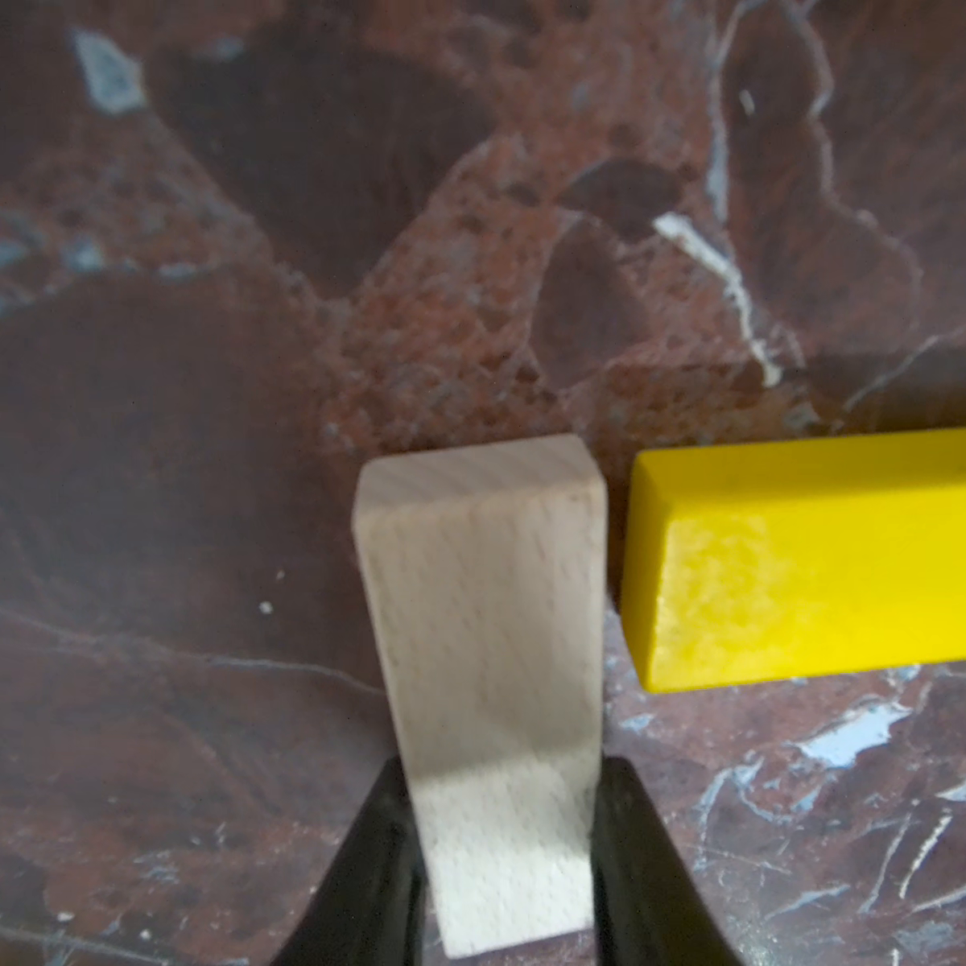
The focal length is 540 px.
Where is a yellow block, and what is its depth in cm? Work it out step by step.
Pixel: (940, 545)
Endpoints: (947, 430), (963, 659)
Apparent size = √((963 - 947)² + (659 - 430)²) = 230 px
Physical size ≈ 3.2 cm
Distance = focal length × physical size / apparent size = 540 × 3.2 / 230 = 7.5 cm
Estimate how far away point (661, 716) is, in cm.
10.1
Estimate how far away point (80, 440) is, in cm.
6.8
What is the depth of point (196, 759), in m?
0.094
